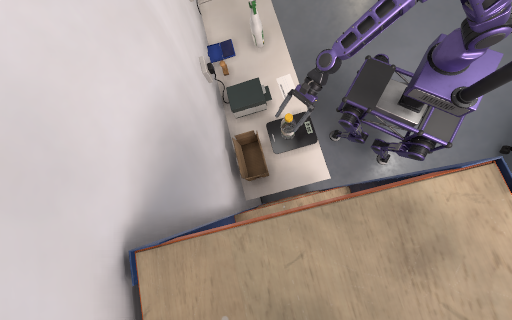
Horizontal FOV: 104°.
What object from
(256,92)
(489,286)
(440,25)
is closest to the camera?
(489,286)

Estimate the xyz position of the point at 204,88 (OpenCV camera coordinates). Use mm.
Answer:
(-215, -298, 836)

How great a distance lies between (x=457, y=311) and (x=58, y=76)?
0.457 metres

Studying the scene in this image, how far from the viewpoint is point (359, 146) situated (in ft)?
5.452

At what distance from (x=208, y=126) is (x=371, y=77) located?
3.398 ft

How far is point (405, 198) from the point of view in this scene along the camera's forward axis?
202 mm

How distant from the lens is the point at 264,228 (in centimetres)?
21.6

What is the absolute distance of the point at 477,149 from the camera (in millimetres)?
1535

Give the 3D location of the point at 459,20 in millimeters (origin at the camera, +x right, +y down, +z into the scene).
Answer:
(1754, -1202, 1728)

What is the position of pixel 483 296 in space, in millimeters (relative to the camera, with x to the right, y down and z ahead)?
(203, 122, 179)

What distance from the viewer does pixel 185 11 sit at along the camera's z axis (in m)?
0.883

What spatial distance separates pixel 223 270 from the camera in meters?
0.214

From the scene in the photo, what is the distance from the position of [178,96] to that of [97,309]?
0.468 meters

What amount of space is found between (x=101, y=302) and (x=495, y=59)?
1.367 meters

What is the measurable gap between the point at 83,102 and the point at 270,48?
105.0cm

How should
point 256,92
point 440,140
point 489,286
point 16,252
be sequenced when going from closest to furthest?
point 16,252 → point 489,286 → point 256,92 → point 440,140

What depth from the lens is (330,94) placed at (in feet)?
5.821

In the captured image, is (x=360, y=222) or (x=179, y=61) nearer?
(x=360, y=222)

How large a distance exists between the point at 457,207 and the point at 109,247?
0.361 meters

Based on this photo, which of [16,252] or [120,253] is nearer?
[16,252]

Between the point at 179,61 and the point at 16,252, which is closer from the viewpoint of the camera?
the point at 16,252

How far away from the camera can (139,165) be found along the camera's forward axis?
0.307 m

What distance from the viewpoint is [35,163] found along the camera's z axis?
0.573ft
